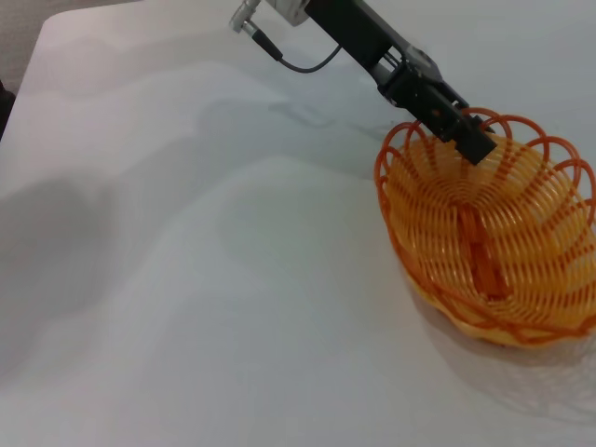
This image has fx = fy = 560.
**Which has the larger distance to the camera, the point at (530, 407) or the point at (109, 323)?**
the point at (109, 323)

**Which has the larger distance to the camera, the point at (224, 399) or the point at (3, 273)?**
the point at (3, 273)

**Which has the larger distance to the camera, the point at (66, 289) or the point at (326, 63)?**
the point at (326, 63)

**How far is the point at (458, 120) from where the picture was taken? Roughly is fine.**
0.34 m

